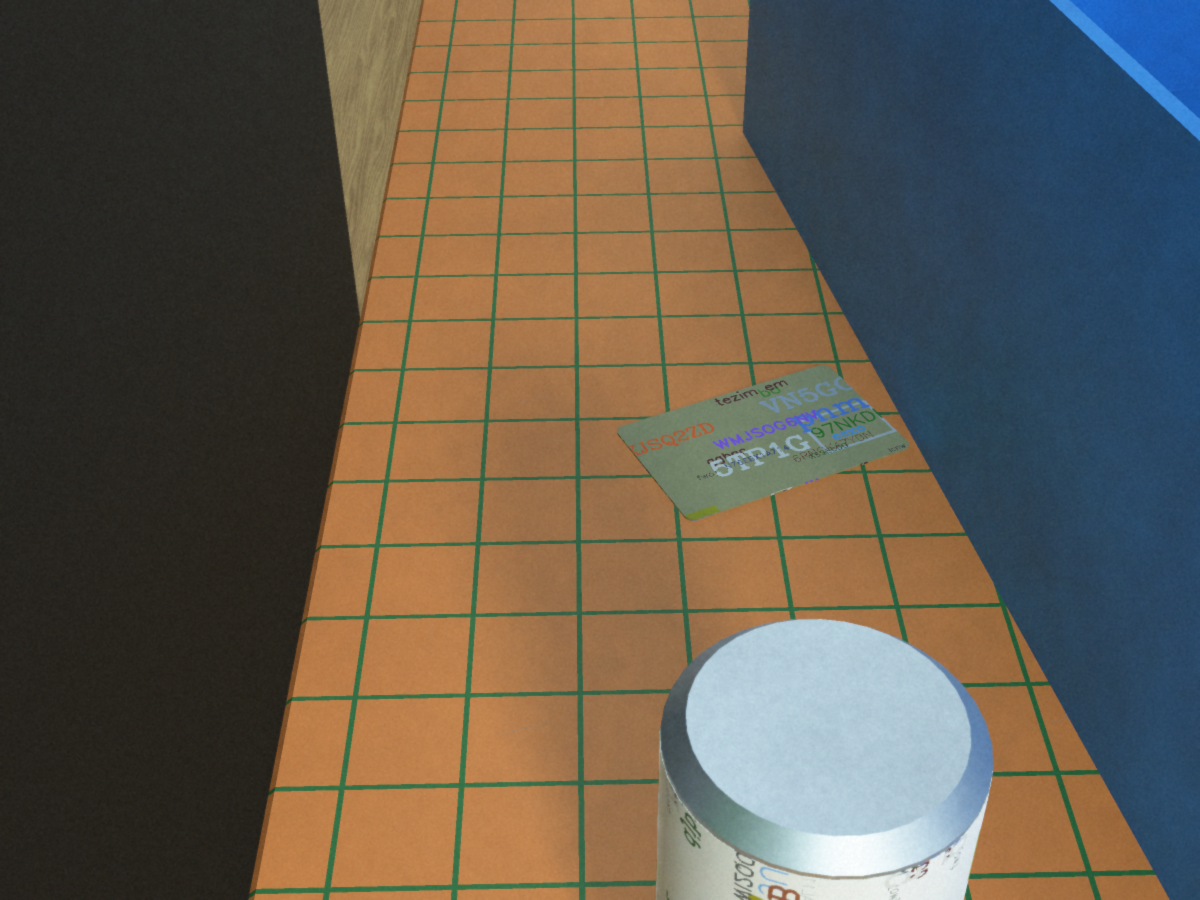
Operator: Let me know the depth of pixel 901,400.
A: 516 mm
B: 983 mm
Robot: A
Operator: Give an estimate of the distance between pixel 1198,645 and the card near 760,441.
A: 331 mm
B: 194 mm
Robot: B
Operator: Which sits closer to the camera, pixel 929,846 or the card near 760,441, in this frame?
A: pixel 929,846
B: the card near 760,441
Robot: A
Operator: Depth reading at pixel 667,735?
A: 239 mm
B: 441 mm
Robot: A
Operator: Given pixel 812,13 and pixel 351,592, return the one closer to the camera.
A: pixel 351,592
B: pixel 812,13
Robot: A
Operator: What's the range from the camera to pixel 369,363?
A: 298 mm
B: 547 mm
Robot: B
